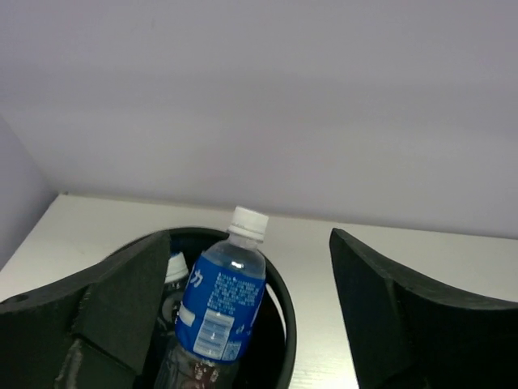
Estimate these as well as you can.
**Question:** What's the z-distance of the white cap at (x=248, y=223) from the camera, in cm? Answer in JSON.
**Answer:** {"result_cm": 26.0}

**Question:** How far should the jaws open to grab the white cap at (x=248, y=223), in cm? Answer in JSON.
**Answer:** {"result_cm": 2.9}

